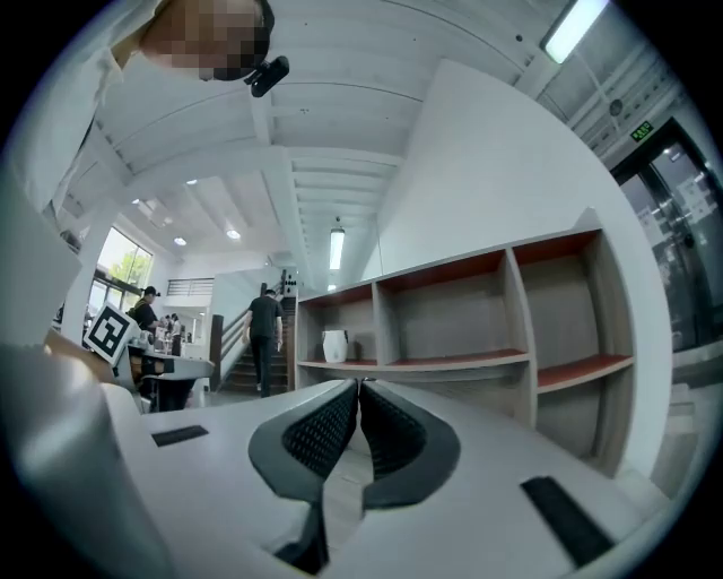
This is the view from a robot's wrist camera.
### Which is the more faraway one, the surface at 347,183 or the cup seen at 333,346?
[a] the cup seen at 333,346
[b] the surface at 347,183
[b] the surface at 347,183

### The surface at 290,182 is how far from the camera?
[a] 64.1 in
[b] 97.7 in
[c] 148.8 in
[a] 64.1 in

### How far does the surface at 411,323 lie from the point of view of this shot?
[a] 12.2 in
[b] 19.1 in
[b] 19.1 in

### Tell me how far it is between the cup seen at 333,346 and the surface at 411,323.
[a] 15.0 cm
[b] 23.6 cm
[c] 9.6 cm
[b] 23.6 cm

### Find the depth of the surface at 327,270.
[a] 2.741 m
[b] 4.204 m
[b] 4.204 m

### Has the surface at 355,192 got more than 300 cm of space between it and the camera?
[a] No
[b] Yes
[a] No

